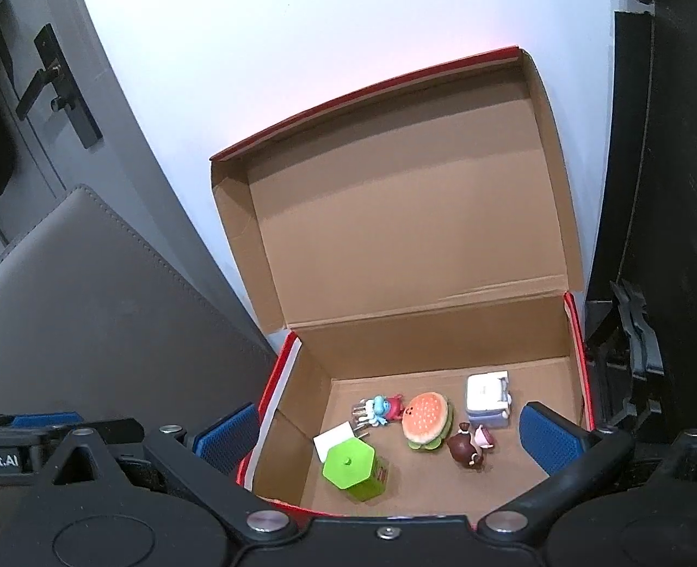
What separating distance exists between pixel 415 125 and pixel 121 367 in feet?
1.120

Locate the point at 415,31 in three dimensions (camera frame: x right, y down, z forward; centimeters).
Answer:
(5.3, -21.9, 29.8)

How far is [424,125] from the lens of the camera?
0.332m

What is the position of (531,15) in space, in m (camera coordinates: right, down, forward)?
(0.145, -0.229, 0.258)

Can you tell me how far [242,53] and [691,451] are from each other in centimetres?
43.2

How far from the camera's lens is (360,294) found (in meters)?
0.404

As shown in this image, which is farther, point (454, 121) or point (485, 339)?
point (485, 339)

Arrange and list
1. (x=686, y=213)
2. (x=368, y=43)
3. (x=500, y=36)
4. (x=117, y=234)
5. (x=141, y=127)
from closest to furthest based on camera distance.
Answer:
(x=686, y=213), (x=500, y=36), (x=368, y=43), (x=117, y=234), (x=141, y=127)

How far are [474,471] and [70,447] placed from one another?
355 millimetres

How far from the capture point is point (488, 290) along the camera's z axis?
352mm

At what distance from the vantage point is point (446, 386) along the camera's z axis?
428 mm

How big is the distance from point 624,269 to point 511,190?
165mm

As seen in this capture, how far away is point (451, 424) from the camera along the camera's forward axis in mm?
387

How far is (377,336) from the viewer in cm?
42.2

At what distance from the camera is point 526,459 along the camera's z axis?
0.326 m

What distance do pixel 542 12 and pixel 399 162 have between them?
0.190 m

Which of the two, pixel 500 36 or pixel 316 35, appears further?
pixel 316 35

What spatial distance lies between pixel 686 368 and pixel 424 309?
0.242 meters

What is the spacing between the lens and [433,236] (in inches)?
14.13

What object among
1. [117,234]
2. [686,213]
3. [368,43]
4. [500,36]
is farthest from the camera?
[117,234]

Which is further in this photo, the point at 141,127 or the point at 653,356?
the point at 141,127

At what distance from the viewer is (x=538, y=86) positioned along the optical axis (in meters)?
0.261

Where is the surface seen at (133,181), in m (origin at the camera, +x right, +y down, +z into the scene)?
(-0.292, -0.141, 0.479)
